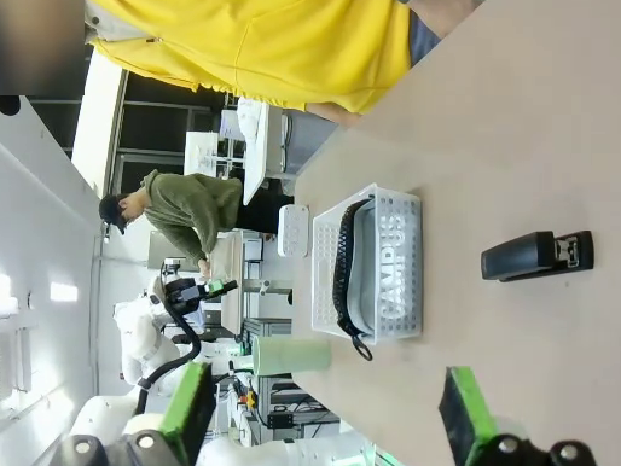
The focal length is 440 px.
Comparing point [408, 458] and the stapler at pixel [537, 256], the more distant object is point [408, 458].
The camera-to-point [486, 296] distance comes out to 42 centimetres.
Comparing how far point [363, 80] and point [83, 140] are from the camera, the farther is point [83, 140].
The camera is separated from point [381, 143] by 65 centimetres.
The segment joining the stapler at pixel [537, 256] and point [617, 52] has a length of 18 centimetres.
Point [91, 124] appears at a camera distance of 380 centimetres.
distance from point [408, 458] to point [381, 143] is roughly 45 centimetres
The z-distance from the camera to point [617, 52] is 27 centimetres.
